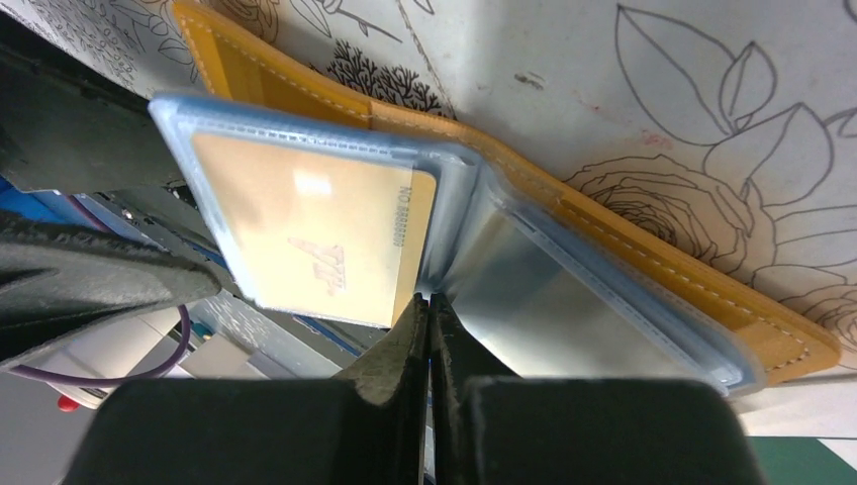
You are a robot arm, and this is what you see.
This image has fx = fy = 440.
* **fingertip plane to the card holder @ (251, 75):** 1.8 centimeters
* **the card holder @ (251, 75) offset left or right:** 4.3 centimeters to the left
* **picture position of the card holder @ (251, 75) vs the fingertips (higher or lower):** higher
